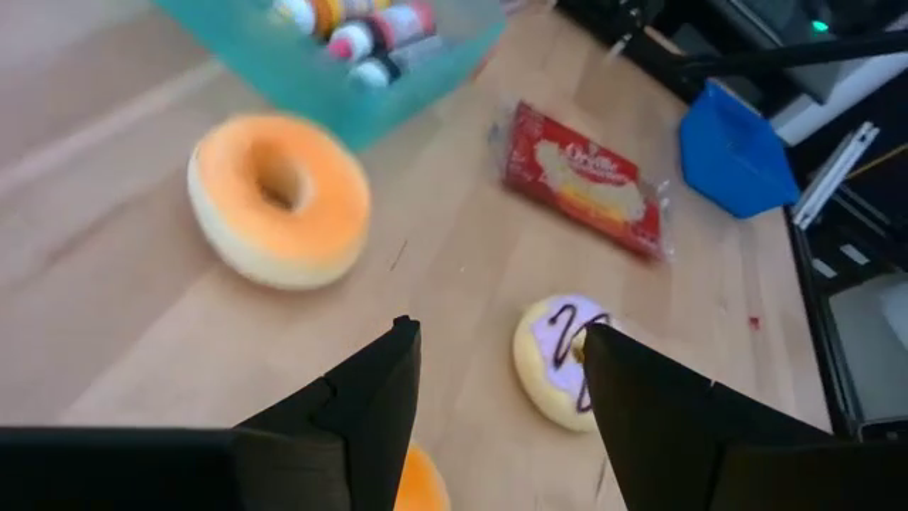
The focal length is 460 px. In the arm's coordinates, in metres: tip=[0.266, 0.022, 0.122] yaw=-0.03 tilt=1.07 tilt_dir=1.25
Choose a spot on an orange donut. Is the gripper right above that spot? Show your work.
Orange donut: at (419, 481)
Spot straight below the gripper: (342, 464)
Gap right in the image ≈ 0.026 m
Gap up in the image ≈ -0.009 m
Image right, in the arm's axes = (cos(yaw), sin(yaw)) = (cos(-0.03), sin(-0.03)) = (1.000, -0.030)
Image up, in the arm's axes = (-sin(yaw), cos(yaw)) = (0.030, 1.000)
Move = gap right × image right + gap up × image up = 0.026 × (1.000, -0.030) + (-0.009) × (0.030, 1.000) = (0.026, -0.010) m
New position = tip + move = (0.266, 0.022) + (0.026, -0.010) = (0.292, 0.012) m
Distance to move = √(0.026² + (-0.010)²) = 0.028 m
Lined up (within 0.02 m)? 0.028 ≥ 0.02, so no
